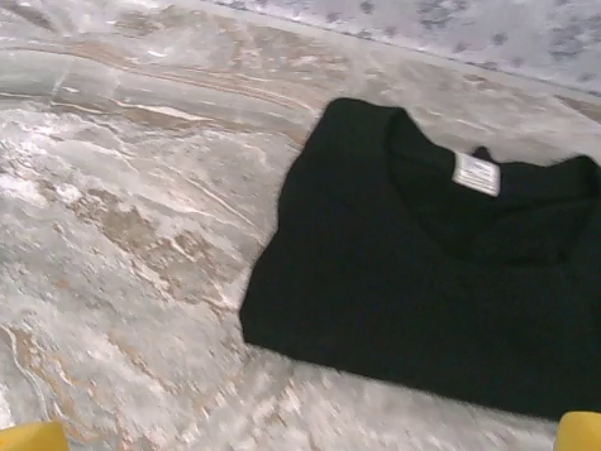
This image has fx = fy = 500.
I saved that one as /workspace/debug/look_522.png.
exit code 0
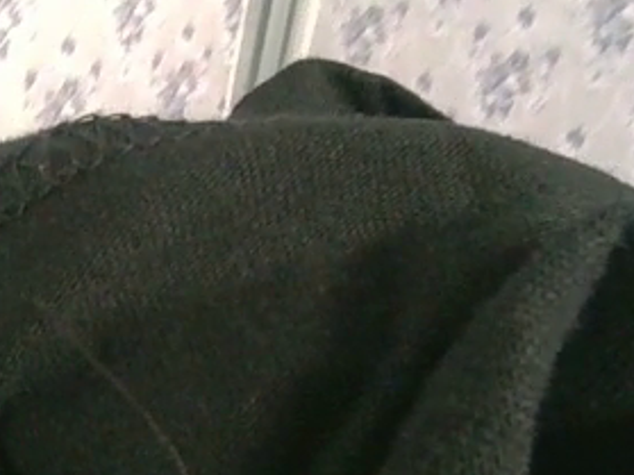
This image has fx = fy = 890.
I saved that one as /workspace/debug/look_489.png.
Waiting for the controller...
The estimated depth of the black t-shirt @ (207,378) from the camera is 6.8 cm.
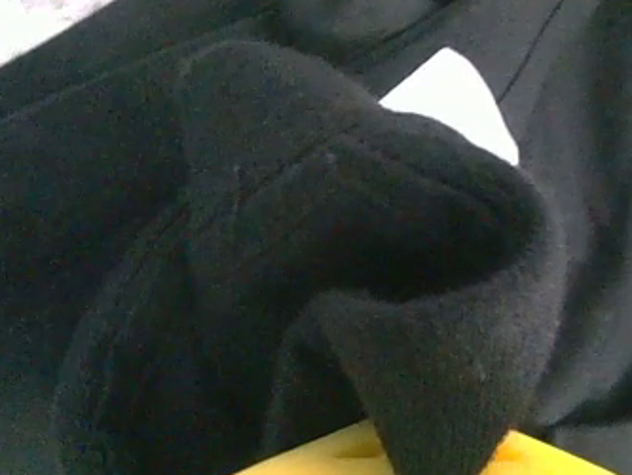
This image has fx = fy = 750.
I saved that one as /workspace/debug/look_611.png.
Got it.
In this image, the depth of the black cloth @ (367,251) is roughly 8.8 cm.
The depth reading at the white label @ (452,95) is 13.3 cm.
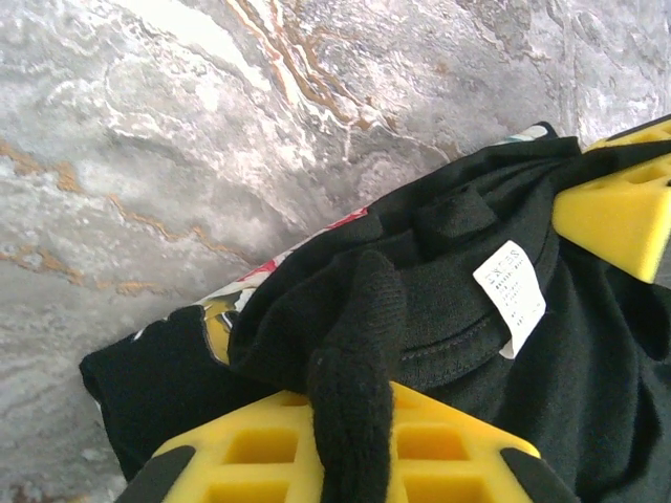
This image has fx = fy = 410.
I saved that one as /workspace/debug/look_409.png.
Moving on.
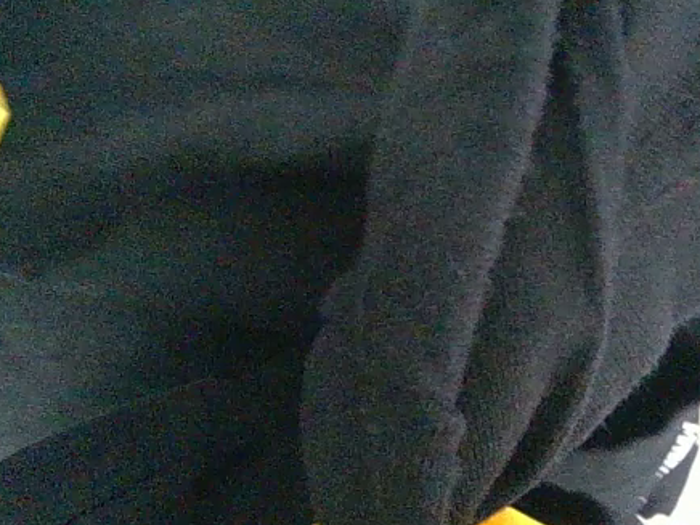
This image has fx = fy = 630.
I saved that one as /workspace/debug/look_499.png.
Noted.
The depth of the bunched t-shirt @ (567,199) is 8.2 cm.
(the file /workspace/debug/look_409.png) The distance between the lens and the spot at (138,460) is 8.5 cm.
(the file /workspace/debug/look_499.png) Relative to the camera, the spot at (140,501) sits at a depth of 12.8 cm.
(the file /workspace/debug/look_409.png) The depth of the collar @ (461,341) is 10.4 cm.
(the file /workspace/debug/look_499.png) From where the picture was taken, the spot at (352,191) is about 18.1 cm away.
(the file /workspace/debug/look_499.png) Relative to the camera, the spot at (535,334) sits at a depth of 7.7 cm.
